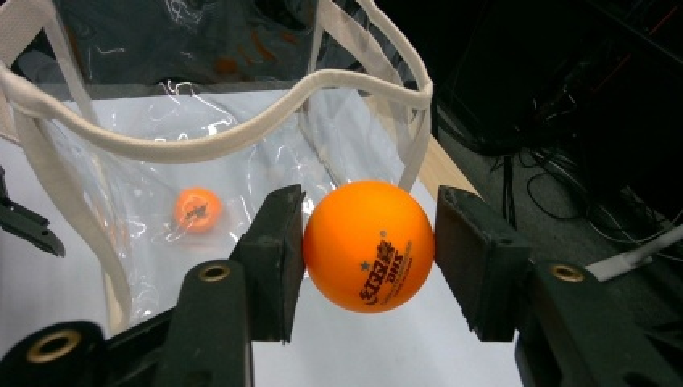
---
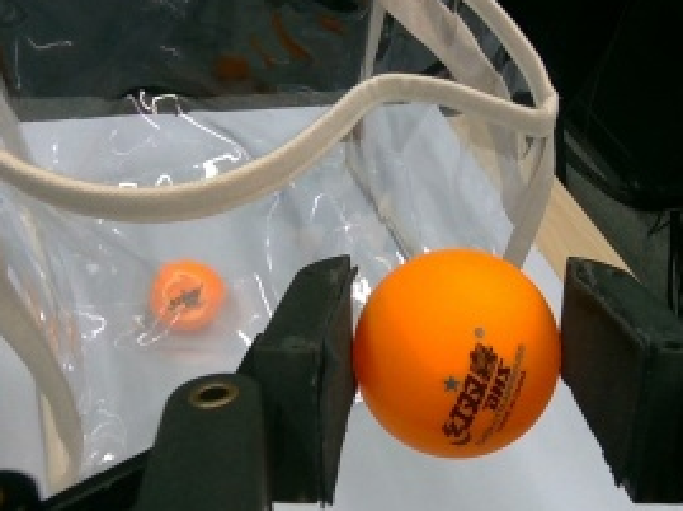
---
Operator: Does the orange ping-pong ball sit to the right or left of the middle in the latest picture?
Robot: left
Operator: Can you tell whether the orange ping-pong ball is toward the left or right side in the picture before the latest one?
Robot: left
